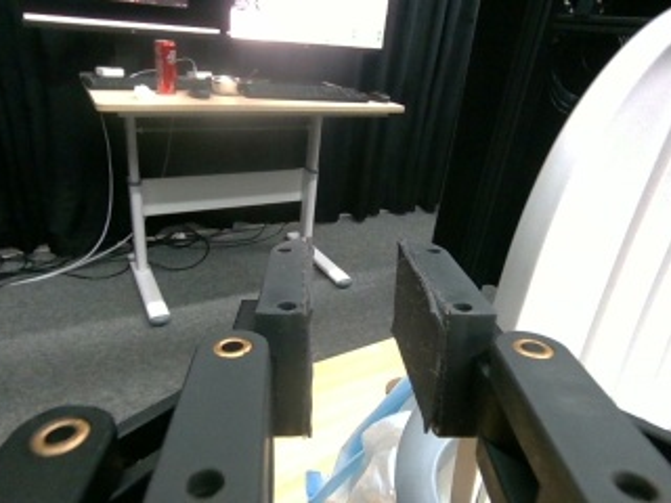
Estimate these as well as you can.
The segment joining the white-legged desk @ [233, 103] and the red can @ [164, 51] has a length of 23.4 cm.
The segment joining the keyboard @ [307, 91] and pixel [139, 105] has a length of 62.3 cm.
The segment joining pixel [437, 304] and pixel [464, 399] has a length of 1.7 cm.
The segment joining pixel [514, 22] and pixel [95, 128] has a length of 147.3 cm.
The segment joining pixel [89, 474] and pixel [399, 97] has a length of 247.4 cm.
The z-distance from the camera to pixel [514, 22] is 134.7 cm.
